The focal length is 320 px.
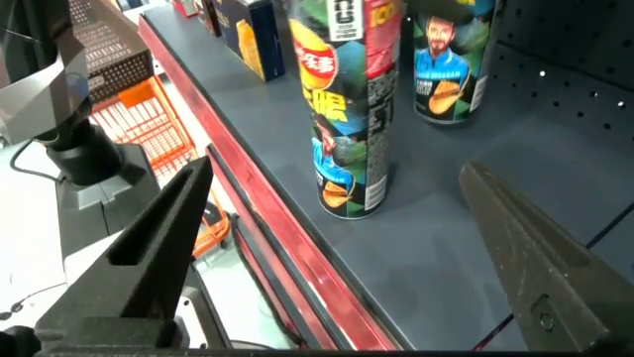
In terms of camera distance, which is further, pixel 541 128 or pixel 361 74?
pixel 541 128

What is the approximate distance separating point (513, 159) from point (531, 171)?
2.0 centimetres

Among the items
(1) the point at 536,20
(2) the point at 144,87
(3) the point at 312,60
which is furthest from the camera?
(2) the point at 144,87

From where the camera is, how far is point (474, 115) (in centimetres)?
37.4

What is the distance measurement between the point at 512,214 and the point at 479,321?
18.3 centimetres

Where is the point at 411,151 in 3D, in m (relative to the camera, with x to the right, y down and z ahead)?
(0.104, -0.029, 0.349)

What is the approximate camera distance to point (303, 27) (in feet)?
0.538

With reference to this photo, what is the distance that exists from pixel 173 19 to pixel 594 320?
0.748 metres

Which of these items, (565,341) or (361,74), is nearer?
(565,341)

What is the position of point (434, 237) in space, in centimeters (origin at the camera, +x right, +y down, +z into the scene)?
(10.4, 5.1, 28.2)

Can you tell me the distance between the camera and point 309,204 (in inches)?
12.37

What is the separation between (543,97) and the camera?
1.181 feet

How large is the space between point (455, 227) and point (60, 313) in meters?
0.281

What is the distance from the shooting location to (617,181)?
0.296m

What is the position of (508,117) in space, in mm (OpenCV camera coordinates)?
(221, -69, 367)

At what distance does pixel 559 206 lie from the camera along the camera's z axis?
286 millimetres

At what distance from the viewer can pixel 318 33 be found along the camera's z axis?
163mm

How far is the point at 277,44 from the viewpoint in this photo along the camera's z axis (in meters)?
0.422

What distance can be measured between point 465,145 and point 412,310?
0.190 meters

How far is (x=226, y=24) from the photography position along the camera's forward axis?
0.472m

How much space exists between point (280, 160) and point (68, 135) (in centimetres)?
32.7

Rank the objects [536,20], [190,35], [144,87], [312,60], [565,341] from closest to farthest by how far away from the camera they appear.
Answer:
[565,341], [312,60], [536,20], [190,35], [144,87]

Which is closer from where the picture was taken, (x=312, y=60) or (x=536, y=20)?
(x=312, y=60)
